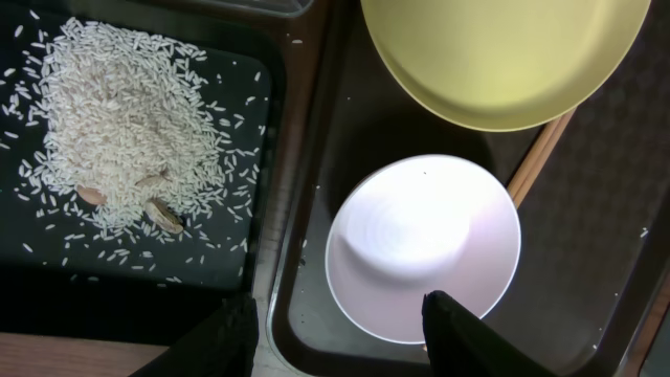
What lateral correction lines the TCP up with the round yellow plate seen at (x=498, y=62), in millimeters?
The side-to-side move that centers the gripper on the round yellow plate seen at (x=498, y=62) is 108 mm right.
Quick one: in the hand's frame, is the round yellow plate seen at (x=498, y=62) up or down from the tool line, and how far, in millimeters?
The up/down move of the end effector in its own frame that lines it up with the round yellow plate seen at (x=498, y=62) is 49 mm up.
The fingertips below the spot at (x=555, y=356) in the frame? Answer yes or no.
No.
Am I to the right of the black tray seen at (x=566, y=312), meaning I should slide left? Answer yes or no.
No
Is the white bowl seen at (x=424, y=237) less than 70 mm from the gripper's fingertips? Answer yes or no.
No
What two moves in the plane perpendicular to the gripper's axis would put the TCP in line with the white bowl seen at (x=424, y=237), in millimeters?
To center the white bowl seen at (x=424, y=237) on the tool axis, the gripper moves 63 mm right and 67 mm down.
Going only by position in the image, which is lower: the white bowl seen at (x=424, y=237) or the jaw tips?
In the image, the jaw tips appear lower than the white bowl seen at (x=424, y=237).
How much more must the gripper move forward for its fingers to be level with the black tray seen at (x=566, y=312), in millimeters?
The approach depth from the fingertips to the black tray seen at (x=566, y=312) is about 135 mm.
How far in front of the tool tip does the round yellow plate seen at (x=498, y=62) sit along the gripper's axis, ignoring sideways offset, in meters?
The forward distance from the fingertips along the tool axis to the round yellow plate seen at (x=498, y=62) is 0.169 m.
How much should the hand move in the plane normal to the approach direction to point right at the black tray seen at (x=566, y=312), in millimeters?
The sideways and vertical offset from the gripper's axis to the black tray seen at (x=566, y=312) is 190 mm right and 142 mm down.
